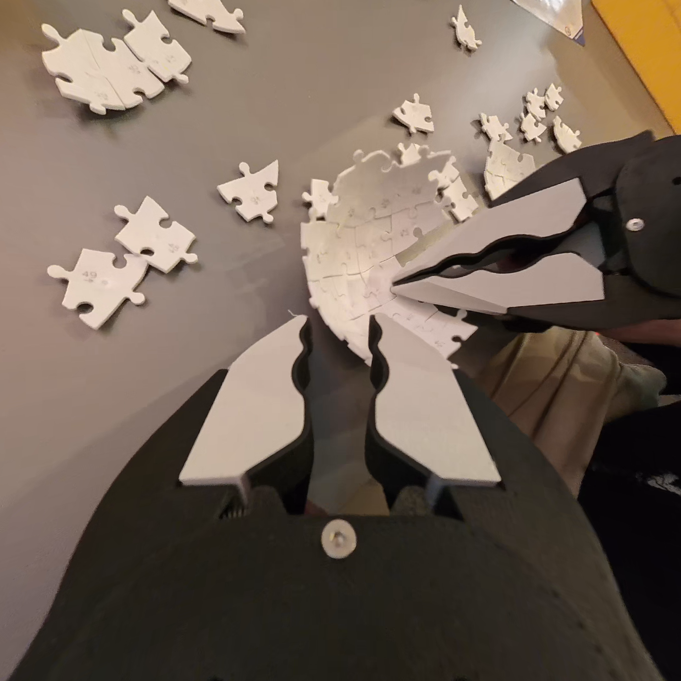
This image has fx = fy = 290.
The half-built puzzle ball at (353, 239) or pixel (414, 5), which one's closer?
The half-built puzzle ball at (353, 239).
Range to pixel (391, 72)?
Roughly 22.7 cm.
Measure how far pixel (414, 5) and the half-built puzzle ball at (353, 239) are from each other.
Roughly 25.8 cm.
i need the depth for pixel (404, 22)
Roughly 24.3 cm.
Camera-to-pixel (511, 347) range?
Roughly 29.9 cm.
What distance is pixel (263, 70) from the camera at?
Roughly 18.0 cm.
